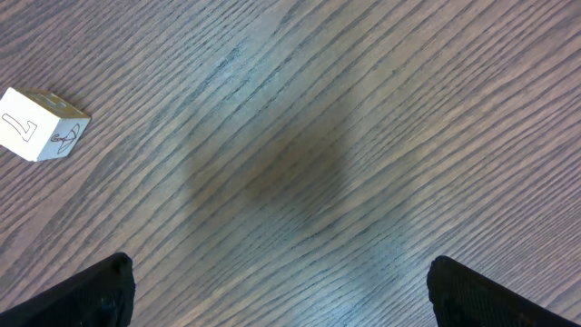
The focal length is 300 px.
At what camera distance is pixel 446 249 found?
0.706ft

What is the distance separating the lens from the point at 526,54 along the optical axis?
0.643 feet

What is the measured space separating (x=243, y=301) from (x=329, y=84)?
164mm

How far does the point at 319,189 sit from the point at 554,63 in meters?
0.181

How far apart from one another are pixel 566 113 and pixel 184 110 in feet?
0.856

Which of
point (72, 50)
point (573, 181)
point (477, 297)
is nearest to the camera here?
point (477, 297)

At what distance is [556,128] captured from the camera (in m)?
0.205

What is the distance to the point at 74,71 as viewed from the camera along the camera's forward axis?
184 millimetres

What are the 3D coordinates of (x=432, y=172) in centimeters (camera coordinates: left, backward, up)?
(-10.1, -20.5, -0.7)

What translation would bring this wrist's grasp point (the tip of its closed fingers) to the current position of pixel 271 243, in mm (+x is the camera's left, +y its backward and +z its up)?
(11, -113, -23)

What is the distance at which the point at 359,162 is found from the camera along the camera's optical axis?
0.202m

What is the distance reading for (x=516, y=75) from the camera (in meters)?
0.198

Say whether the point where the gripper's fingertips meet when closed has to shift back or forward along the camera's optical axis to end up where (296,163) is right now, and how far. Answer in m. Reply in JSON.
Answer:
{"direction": "forward", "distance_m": 0.105}

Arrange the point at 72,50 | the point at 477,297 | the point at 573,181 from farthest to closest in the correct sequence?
the point at 573,181 > the point at 72,50 > the point at 477,297

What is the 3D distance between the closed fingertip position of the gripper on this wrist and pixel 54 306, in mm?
59

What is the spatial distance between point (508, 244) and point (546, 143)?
7.7 cm

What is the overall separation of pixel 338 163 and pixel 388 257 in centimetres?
7.9

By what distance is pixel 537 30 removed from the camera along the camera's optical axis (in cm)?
19.4

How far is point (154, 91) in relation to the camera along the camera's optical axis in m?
0.188

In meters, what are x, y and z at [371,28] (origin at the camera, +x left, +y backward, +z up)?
(-0.054, -0.189, 0.086)

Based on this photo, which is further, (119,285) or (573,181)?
(573,181)

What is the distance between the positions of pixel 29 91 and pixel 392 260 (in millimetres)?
254

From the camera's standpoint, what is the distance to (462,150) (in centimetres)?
20.4

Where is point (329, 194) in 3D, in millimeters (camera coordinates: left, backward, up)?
(-29, -204, -23)

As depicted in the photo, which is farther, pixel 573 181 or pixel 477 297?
pixel 573 181

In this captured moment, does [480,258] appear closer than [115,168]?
No

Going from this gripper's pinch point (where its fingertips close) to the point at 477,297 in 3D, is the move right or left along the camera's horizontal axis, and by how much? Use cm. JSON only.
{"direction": "right", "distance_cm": 4.7}
